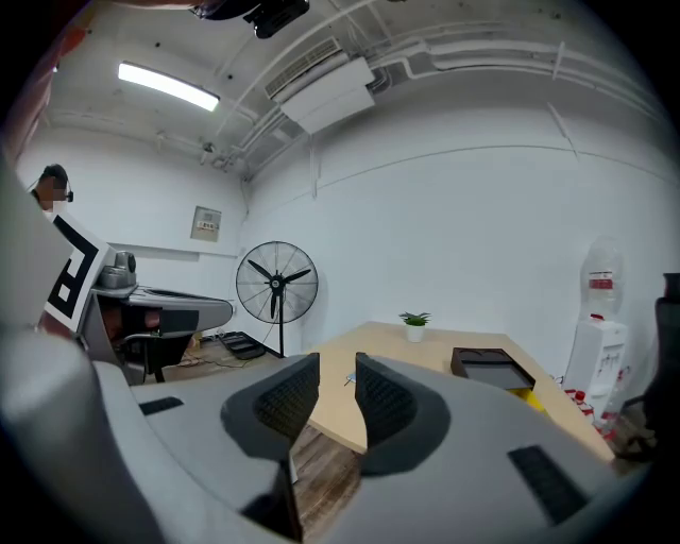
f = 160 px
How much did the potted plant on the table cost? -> Can't tell from the photo.
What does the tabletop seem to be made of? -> It seems to be made of wood or a wood-look board.
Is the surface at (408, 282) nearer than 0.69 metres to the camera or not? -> no
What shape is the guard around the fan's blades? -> The guard around the fan's blades is round.
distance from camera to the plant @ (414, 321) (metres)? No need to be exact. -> 0.8 metres
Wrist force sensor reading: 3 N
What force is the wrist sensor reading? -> The wrist force sensor reads 3 N.
